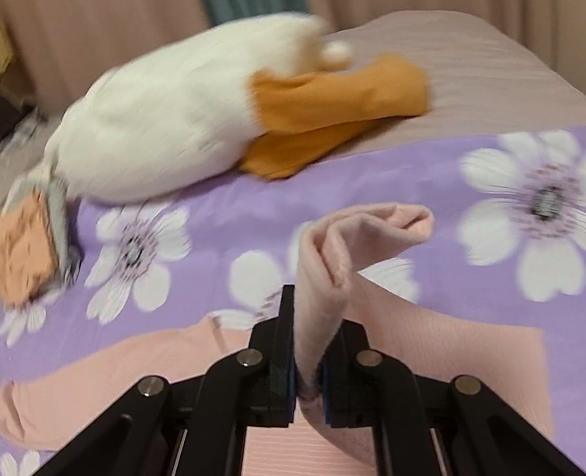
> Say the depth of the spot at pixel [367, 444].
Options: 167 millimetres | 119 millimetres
119 millimetres
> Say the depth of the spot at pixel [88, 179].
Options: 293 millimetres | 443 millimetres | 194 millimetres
443 millimetres
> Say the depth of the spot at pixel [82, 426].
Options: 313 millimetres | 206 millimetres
313 millimetres
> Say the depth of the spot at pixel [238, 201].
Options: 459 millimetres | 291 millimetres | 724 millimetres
459 millimetres
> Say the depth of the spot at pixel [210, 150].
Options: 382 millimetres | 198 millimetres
382 millimetres
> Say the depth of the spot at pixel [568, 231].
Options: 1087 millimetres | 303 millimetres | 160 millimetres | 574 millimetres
303 millimetres
